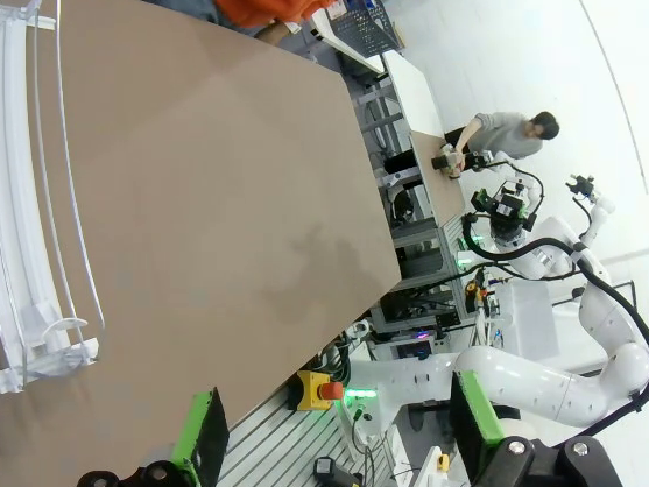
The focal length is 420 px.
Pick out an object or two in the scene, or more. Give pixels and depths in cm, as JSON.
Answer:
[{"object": "dispenser", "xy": [11, 205], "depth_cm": 30.6}]

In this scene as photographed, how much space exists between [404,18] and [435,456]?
4.359 m

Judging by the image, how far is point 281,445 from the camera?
2.477 feet

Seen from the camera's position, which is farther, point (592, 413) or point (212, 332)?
point (592, 413)

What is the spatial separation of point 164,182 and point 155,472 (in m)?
0.447

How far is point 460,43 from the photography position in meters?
3.924

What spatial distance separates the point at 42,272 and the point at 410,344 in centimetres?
285.7

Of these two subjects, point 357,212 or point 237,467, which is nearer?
point 237,467

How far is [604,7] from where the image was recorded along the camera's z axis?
3134mm

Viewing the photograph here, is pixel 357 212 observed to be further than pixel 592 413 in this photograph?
Yes

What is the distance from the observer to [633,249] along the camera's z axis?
345.9cm

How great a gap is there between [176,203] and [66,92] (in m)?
0.193

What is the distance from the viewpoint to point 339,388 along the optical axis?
0.800 metres

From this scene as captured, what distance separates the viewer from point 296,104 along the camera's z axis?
2.780ft

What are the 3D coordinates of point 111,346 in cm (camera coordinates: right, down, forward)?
(-21.3, 10.0, 37.5)

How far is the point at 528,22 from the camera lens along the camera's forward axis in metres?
3.549

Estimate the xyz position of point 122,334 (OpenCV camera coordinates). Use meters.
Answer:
(-0.207, 0.091, 0.391)

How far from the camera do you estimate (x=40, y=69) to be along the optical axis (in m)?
0.353
